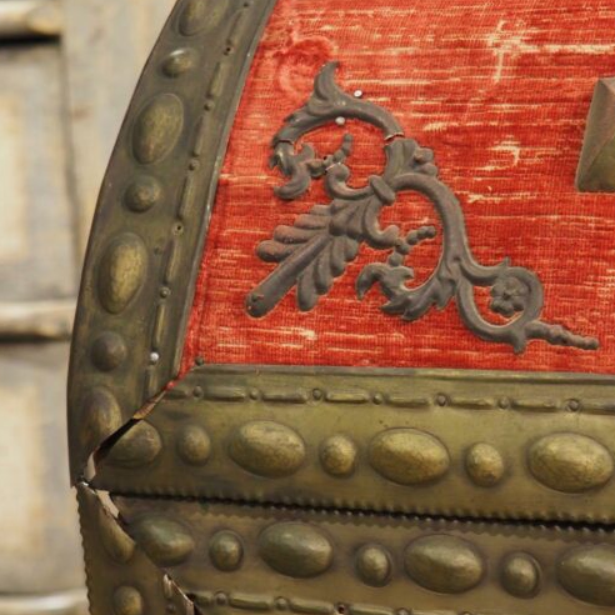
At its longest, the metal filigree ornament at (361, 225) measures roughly 4 inches.
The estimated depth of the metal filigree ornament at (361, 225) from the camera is 24 inches.
